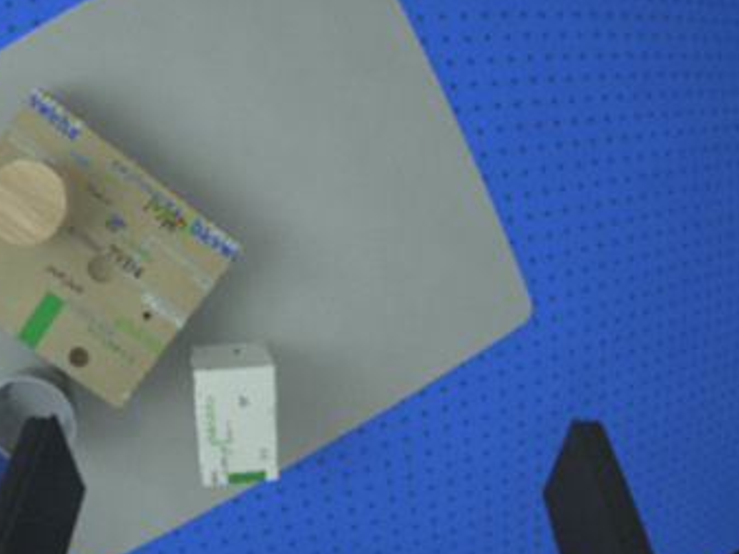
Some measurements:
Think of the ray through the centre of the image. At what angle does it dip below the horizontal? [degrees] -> 69
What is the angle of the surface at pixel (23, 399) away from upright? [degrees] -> 89
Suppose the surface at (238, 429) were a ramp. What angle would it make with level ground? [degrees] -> 0
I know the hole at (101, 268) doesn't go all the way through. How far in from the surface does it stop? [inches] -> 0.2
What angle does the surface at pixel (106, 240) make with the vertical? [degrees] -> 90
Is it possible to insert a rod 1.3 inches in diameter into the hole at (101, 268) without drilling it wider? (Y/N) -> N
